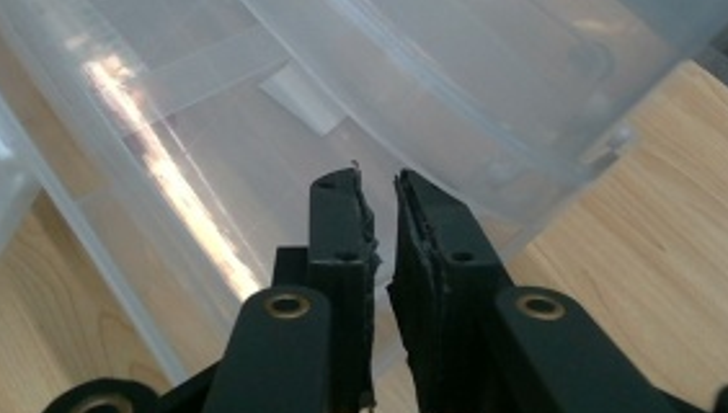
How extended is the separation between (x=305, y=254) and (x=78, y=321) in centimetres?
20.1

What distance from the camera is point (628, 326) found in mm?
324

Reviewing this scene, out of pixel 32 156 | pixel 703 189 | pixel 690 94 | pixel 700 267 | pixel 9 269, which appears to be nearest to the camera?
pixel 32 156

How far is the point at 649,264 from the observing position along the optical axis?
13.73 inches

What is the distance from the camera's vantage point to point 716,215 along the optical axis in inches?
15.09

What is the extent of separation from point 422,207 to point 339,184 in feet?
0.085

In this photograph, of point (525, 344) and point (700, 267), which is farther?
point (700, 267)

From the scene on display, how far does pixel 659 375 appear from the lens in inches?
12.33

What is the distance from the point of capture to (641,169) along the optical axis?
387mm

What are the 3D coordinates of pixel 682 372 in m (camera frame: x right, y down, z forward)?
(0.172, 0.090, 0.318)

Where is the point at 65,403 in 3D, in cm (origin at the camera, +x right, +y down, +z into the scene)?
(-3.1, 2.1, 5.7)

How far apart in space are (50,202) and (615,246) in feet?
1.051

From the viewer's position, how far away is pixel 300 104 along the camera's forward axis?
30.1cm

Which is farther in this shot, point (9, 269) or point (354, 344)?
point (9, 269)

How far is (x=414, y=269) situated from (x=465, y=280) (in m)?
0.013

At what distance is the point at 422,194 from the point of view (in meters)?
0.106

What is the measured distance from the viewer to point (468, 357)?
0.268 feet

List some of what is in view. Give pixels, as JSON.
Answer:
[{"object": "toolbox", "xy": [300, 14]}]
